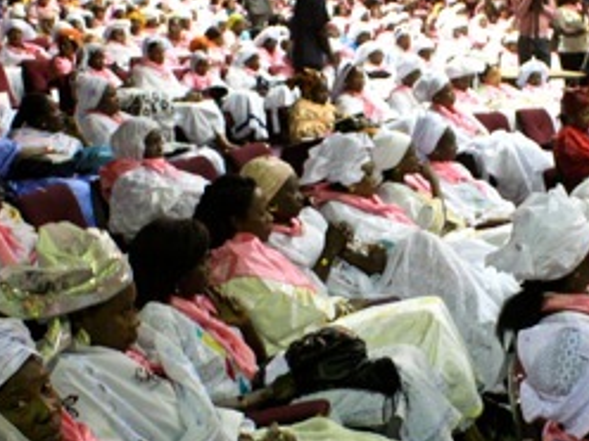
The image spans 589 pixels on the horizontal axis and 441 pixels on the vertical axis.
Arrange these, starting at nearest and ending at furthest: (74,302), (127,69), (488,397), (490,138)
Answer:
(74,302) < (488,397) < (490,138) < (127,69)

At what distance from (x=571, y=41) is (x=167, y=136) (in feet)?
17.5

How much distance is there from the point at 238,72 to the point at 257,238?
6670mm

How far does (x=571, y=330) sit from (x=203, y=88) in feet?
26.0

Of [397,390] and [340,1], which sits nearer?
[397,390]

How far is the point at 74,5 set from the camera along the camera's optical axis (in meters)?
15.3

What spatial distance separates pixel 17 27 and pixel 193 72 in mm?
2429

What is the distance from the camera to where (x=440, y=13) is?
1617 centimetres

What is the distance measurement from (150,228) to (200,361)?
1.36 feet

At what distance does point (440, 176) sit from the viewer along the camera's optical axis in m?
6.52

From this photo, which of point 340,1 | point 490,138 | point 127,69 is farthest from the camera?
point 340,1

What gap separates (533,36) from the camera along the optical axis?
11.7 metres

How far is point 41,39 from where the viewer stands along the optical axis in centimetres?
1250

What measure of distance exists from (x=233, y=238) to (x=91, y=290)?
1.35m

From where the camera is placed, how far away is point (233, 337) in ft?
11.7

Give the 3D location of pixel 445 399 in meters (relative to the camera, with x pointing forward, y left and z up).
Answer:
(3.50, -0.43, -0.51)

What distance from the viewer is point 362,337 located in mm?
3712

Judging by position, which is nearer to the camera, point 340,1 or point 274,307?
point 274,307

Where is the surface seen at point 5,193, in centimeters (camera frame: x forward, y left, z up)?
(555, 126, 12)

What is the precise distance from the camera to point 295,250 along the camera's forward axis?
4475 mm

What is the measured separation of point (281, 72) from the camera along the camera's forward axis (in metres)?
11.7

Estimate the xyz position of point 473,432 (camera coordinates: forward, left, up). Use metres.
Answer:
(3.80, -0.56, -0.66)
